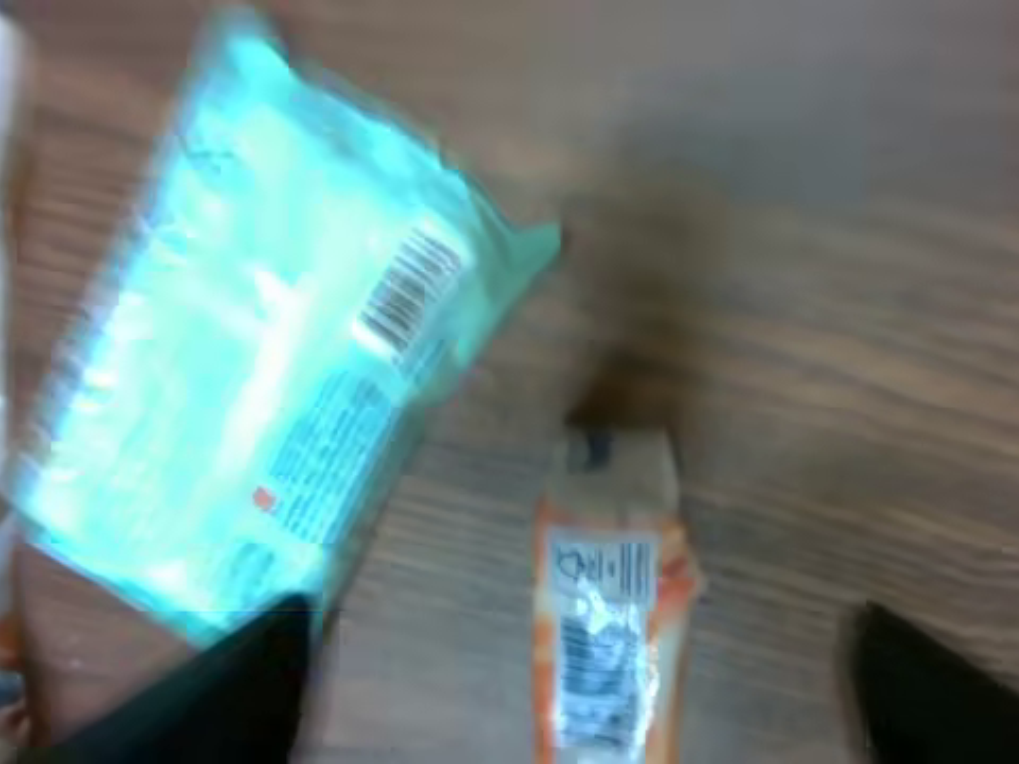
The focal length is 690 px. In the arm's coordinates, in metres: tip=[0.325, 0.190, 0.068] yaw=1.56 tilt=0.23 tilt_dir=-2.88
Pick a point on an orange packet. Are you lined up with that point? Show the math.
Orange packet: at (620, 580)
Going straight down, the gripper lands at: (595, 564)
Error right in the picture ≈ 0.004 m
Error up in the picture ≈ -0.002 m
Picture right, in the arm's axes = (cos(yaw), sin(yaw)) = (cos(1.56), sin(1.56)) = (0.011, 1.000)
Picture up, in the arm's axes = (-sin(yaw), cos(yaw)) = (-1.000, 0.011)
Move = error right · picture right + error up · picture up = 0.004 · (0.011, 1.000) + (-0.002) · (-1.000, 0.011) = (0.002, 0.004) m
New position = tip + move = (0.325, 0.190) + (0.002, 0.004) = (0.327, 0.194) m
Length of the move = √(0.002² + 0.004²) = 0.004 m
Lined up (within 0.02 m)? 0.004 < 0.02, so yes
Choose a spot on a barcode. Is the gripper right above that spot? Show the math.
Barcode: at (417, 283)
Going straight down, the gripper lands at: (595, 564)
Error right in the picture ≈ -0.039 m
Error up in the picture ≈ 0.044 m
Picture right, in the arm's axes = (cos(yaw), sin(yaw)) = (cos(1.56), sin(1.56)) = (0.011, 1.000)
Picture up, in the arm's axes = (-sin(yaw), cos(yaw)) = (-1.000, 0.011)
Move = error right · picture right + error up · picture up = -0.039 · (0.011, 1.000) + 0.044 · (-1.000, 0.011) = (-0.044, -0.039) m
New position = tip + move = (0.325, 0.190) + (-0.044, -0.039) = (0.281, 0.151) m
Length of the move = √((-0.044)² + (-0.039)²) = 0.059 m
Lined up (within 0.02 m)? 0.059 ≥ 0.02, so no
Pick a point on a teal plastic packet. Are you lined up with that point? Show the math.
Teal plastic packet: at (319, 272)
Going straight down, the gripper lands at: (595, 564)
Error right in the picture ≈ -0.061 m
Error up in the picture ≈ 0.046 m
Picture right, in the arm's axes = (cos(yaw), sin(yaw)) = (cos(1.56), sin(1.56)) = (0.011, 1.000)
Picture up, in the arm's axes = (-sin(yaw), cos(yaw)) = (-1.000, 0.011)
Move = error right · picture right + error up · picture up = -0.061 · (0.011, 1.000) + 0.046 · (-1.000, 0.011) = (-0.047, -0.060) m
New position = tip + move = (0.325, 0.190) + (-0.047, -0.060) = (0.278, 0.130) m
Length of the move = √((-0.047)² + (-0.060)²) = 0.076 m
Lined up (within 0.02 m)? 0.076 ≥ 0.02, so no
